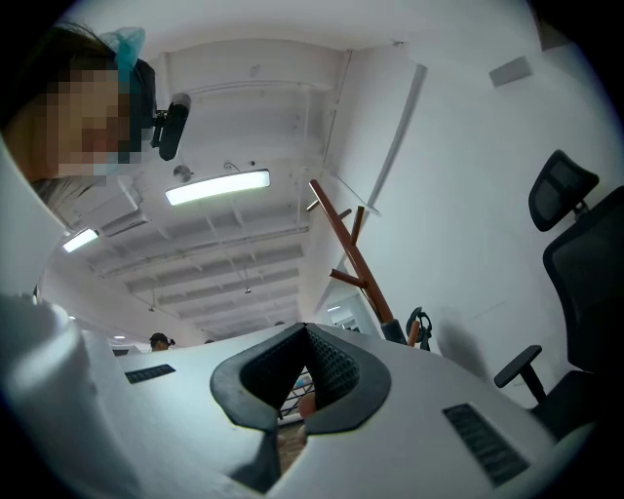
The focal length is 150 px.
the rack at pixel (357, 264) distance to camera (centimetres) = 31
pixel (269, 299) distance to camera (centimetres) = 473
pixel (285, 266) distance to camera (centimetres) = 377
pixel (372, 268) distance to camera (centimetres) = 145
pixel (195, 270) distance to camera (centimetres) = 286
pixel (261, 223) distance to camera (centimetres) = 251
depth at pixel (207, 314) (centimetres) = 388
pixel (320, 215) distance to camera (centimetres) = 230
